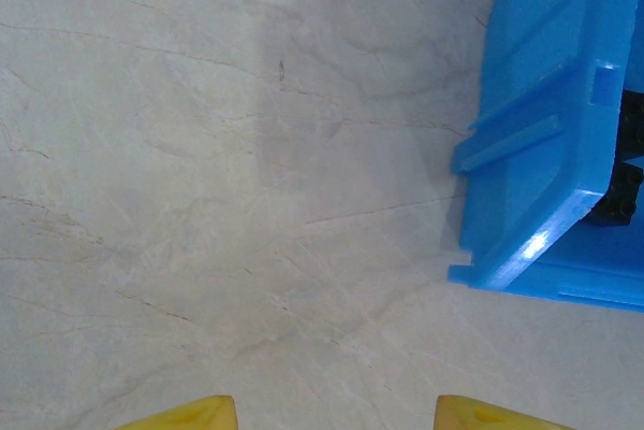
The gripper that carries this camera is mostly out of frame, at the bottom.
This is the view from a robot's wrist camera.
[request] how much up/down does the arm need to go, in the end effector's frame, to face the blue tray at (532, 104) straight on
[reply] I'd say 5.6 cm up.
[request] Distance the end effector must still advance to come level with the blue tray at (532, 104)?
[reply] 9.7 cm from the fingertips.
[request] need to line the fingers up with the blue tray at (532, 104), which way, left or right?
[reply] Right, that's it.
